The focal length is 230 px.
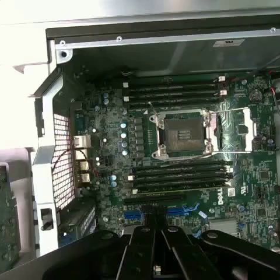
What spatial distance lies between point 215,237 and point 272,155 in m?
0.31

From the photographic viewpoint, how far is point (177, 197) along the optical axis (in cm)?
35.2

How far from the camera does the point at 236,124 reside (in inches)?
13.89

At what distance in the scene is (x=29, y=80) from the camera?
206 mm

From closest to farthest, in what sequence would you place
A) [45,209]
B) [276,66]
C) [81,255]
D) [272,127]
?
[81,255] → [45,209] → [276,66] → [272,127]

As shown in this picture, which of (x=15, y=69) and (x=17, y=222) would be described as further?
(x=17, y=222)

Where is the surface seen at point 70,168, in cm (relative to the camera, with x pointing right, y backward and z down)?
(-9.2, -30.5, 3.8)

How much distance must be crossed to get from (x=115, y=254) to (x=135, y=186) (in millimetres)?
249

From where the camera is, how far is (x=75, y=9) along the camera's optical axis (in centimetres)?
19.8

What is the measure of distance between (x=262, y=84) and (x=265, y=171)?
0.14m

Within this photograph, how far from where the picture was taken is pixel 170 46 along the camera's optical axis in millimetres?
227

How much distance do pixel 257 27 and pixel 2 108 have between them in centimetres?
37.4

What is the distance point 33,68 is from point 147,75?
18.2 centimetres

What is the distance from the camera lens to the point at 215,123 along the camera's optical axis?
340 mm

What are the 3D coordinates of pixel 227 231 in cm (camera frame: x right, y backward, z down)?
(13.5, -35.0, 14.3)

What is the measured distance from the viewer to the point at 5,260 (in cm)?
31.7

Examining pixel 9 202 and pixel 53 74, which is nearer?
pixel 53 74

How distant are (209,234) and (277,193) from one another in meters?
0.31

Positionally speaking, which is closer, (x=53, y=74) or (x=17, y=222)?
(x=53, y=74)

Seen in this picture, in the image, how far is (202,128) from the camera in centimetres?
35.1

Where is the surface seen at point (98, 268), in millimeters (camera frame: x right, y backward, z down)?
(-17, -93, 52)

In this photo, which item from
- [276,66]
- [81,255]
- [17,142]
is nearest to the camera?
[81,255]

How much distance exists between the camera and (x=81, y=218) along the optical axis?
272 millimetres
